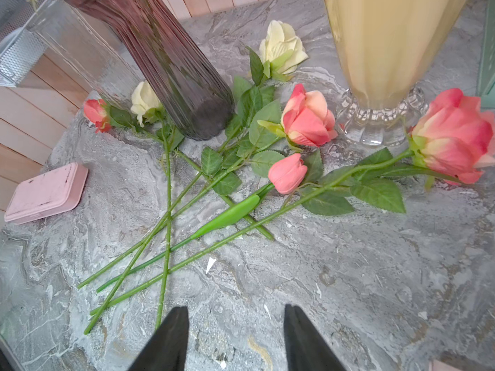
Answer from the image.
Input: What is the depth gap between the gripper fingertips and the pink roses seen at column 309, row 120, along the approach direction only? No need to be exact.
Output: 20 centimetres
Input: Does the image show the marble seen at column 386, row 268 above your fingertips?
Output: yes
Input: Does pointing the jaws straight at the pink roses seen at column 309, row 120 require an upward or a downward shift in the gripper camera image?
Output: up
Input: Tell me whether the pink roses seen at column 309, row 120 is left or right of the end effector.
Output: right
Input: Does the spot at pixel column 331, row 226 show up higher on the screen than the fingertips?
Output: yes
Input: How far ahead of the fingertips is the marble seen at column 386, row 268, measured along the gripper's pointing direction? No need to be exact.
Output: 10 centimetres
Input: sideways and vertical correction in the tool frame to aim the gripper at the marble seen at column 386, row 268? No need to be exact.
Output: 14 centimetres right, then 7 centimetres down
